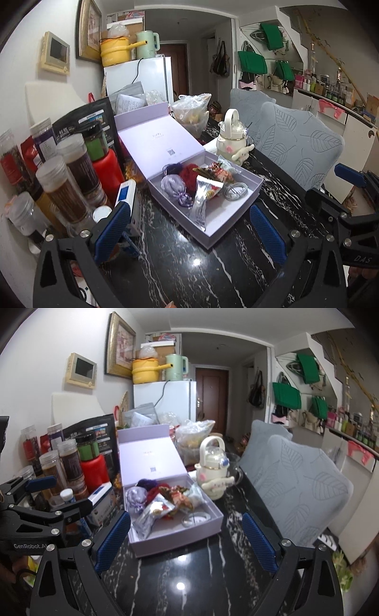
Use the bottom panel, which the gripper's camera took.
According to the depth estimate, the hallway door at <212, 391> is 351.3 centimetres from the camera.
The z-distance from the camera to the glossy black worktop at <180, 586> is 22.0 centimetres.
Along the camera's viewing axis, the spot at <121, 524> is 9.6 centimetres out.
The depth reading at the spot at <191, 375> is 327.4 centimetres.
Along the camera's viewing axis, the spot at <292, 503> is 39.2 centimetres out.
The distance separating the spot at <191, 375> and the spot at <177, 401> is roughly 296.3 centimetres.
